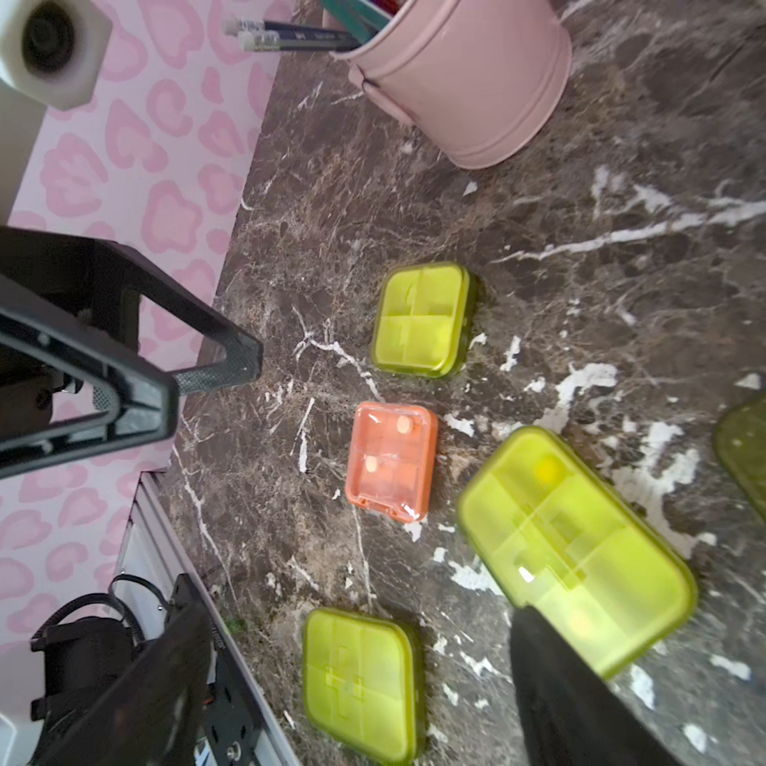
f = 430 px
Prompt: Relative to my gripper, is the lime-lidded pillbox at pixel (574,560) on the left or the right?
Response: right

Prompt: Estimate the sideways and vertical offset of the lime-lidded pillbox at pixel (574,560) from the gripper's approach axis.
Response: right: 9.7 cm / down: 6.4 cm

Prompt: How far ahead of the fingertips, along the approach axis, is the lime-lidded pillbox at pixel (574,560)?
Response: 7.7 cm

